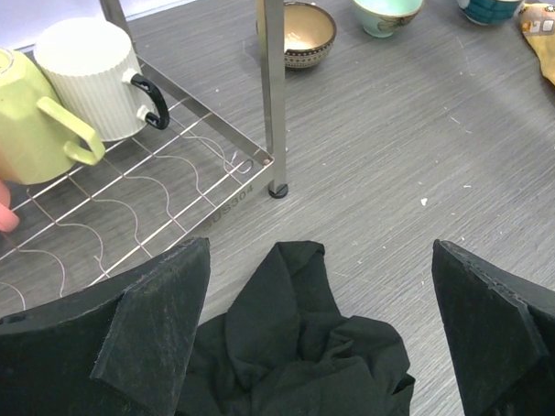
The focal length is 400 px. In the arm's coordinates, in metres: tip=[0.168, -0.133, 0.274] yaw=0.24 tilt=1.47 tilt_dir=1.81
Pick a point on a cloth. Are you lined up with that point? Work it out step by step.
Cloth: pixel (342, 361)
Where the gripper would land if lowered straight down: (304, 355)
Error right in the picture: about 0.028 m
Error up in the picture: about -0.005 m
Picture right, in the arm's axes = (cos(yaw), sin(yaw)) = (cos(0.24), sin(0.24)) = (0.971, 0.238)
Picture up, in the arm's axes = (-sin(yaw), cos(yaw)) = (-0.238, 0.971)
Move = error right * picture right + error up * picture up = 0.028 * (0.971, 0.238) + (-0.005) * (-0.238, 0.971) = (0.028, 0.002) m
Target = tip + move = (0.168, -0.133) + (0.028, 0.002) = (0.196, -0.131) m
Length of the move = sqrt(0.028^2 + 0.002^2) = 0.028 m
Lined up (within 0.02 m)? 0.028 >= 0.02, so no
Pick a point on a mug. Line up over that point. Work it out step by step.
Mug: pixel (82, 53)
Where the gripper would land if lowered straight down: (304, 355)
Error right in the picture: about -0.220 m
Error up in the picture: about 0.249 m
Picture right, in the arm's axes = (cos(yaw), sin(yaw)) = (cos(0.24), sin(0.24)) = (0.971, 0.238)
Picture up, in the arm's axes = (-sin(yaw), cos(yaw)) = (-0.238, 0.971)
Move = error right * picture right + error up * picture up = -0.220 * (0.971, 0.238) + 0.249 * (-0.238, 0.971) = (-0.273, 0.189) m
Target = tip + move = (0.168, -0.133) + (-0.273, 0.189) = (-0.105, 0.056) m
Length of the move = sqrt((-0.273)^2 + 0.189^2) = 0.332 m
Lined up already (within 0.02 m)? 0.332 >= 0.02, so no
